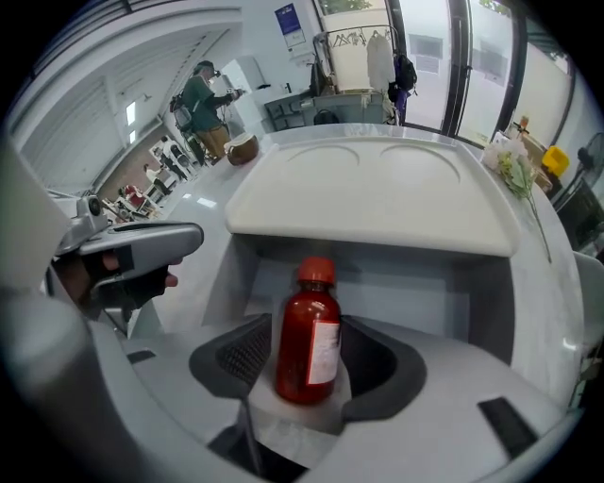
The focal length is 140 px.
Question: What's the depth to the spot at [422, 162]? Report lengths in inches.
Answer: 4.0 inches

Question: Estimate the distance from the camera to the bottle at [308, 329]. Report lengths in inches.
Answer: 3.3 inches

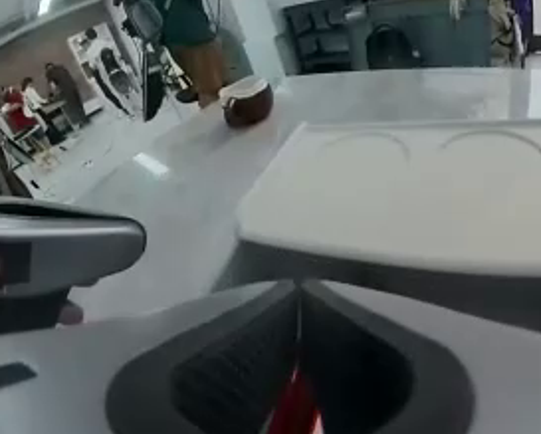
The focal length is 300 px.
Question: What's the depth to the spot at [298, 254]? Report lengths in inches.
Answer: 7.9 inches

Question: Estimate the distance from the camera to the spot at [322, 115]. Report lengths in inches.
Answer: 18.3 inches

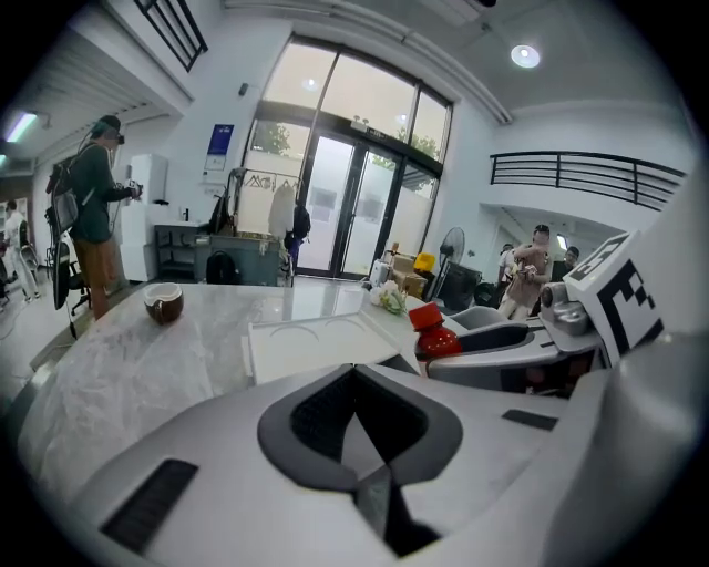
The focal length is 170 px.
Question: What's the depth to the bottle at [431, 330]? Report lengths in inches.
Answer: 6.1 inches

Question: Estimate the distance from the camera to the spot at [440, 157]. Report lengths in inches.
Answer: 109.6 inches

